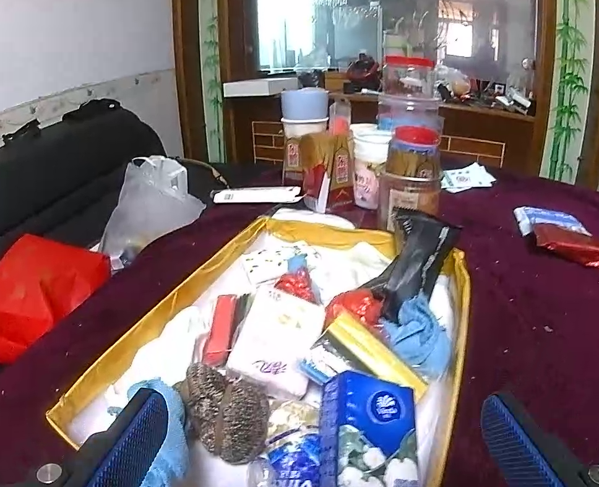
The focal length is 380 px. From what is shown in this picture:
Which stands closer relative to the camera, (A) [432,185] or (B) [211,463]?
(B) [211,463]

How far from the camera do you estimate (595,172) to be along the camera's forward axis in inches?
42.60

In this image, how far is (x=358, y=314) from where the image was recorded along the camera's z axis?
0.928 feet

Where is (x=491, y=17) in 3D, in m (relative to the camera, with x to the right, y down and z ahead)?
(0.691, -0.870, 1.108)

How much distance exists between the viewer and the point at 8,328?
0.641 metres

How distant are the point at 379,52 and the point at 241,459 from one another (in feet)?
4.937

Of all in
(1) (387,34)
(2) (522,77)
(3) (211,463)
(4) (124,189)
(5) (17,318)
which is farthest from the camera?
(1) (387,34)

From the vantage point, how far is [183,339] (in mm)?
253

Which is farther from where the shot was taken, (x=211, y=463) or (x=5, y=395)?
(x=5, y=395)

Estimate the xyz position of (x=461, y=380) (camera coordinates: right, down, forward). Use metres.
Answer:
(0.124, 0.104, 0.259)

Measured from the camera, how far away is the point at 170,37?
1654 millimetres

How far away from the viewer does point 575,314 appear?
0.317 m

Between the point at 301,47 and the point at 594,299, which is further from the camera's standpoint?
the point at 301,47

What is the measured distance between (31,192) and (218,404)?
3.714 ft

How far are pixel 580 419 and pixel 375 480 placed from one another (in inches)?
7.26

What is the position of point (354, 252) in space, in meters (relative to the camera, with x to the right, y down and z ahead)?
(0.056, 0.009, 0.385)

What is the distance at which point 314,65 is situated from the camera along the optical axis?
1.507m

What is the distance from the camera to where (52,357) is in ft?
0.940

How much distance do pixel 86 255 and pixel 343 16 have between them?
4.196ft

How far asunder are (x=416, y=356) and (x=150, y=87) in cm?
183.4

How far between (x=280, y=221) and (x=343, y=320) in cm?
19.1

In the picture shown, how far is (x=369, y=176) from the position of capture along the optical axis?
531mm

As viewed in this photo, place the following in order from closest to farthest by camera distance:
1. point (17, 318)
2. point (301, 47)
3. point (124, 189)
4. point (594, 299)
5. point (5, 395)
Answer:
1. point (5, 395)
2. point (594, 299)
3. point (17, 318)
4. point (124, 189)
5. point (301, 47)
